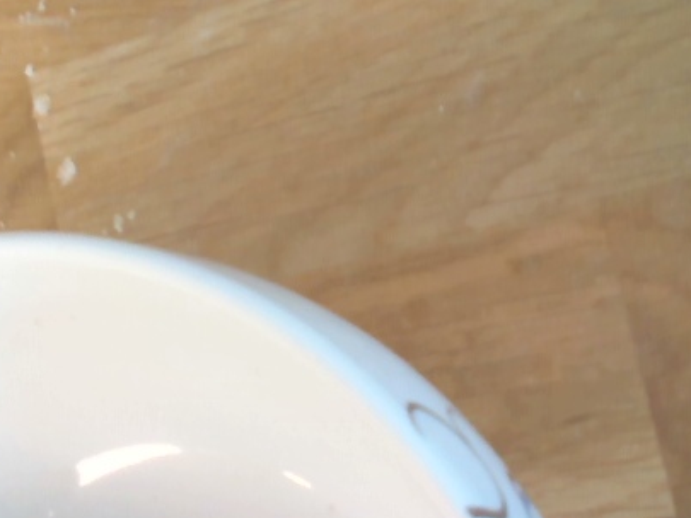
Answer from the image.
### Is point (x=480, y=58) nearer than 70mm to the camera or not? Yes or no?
No.

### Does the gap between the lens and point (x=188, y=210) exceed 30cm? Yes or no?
No.

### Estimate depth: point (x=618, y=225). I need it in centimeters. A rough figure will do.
It's about 16cm away.

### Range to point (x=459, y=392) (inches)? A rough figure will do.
I'd estimate 7in.

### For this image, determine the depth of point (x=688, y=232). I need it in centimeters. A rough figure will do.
16cm from the camera.

